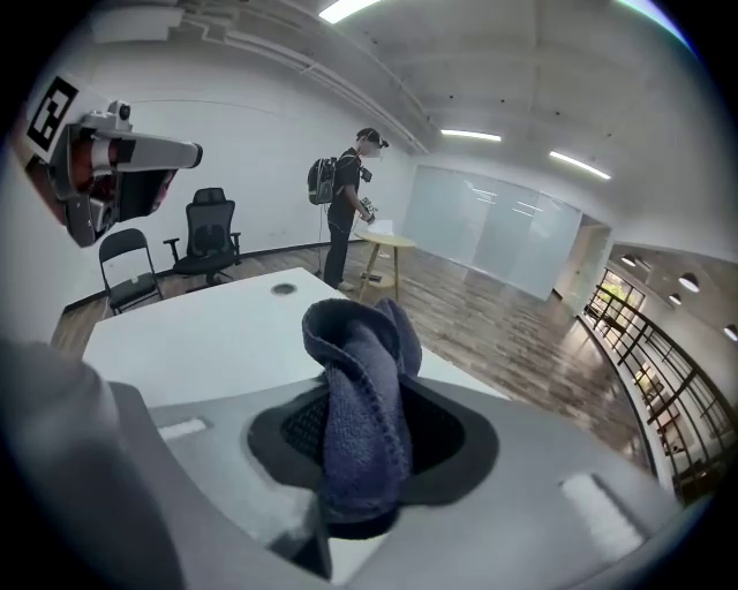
Distance of the point at (349,129) from the lens, in m?

2.34

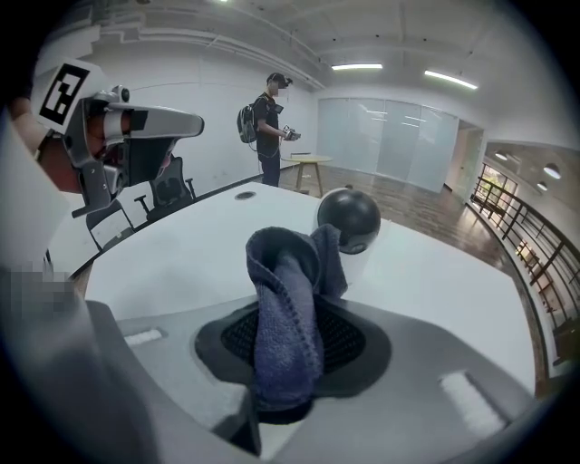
Distance of the dark ball at (349,221) from the lens, in m?

0.11

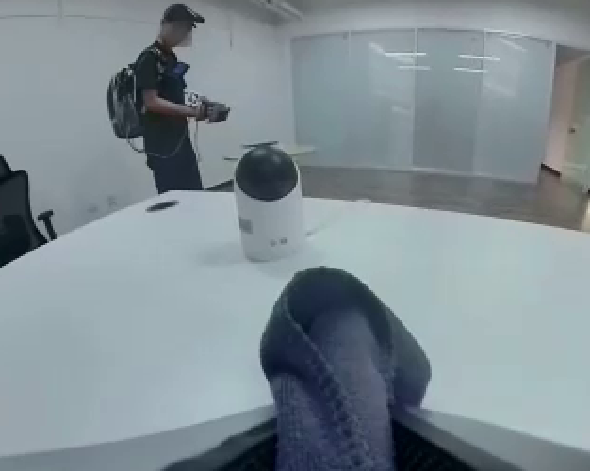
Distance of the point at (394,166) from the lens, in m?

4.40

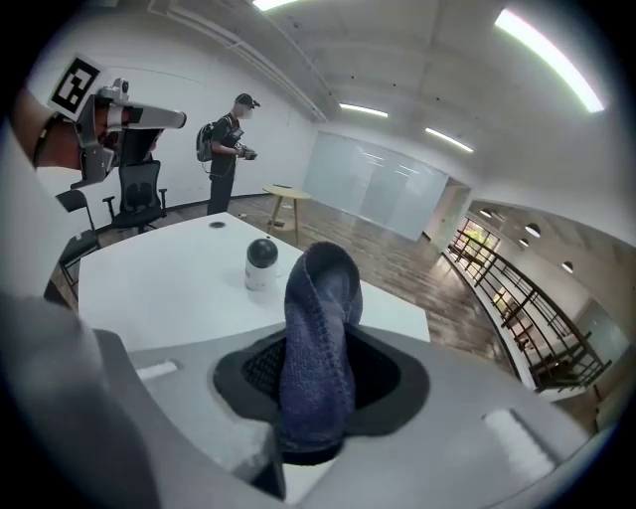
Distance of the point at (435,258) from the lens, in m?

3.33

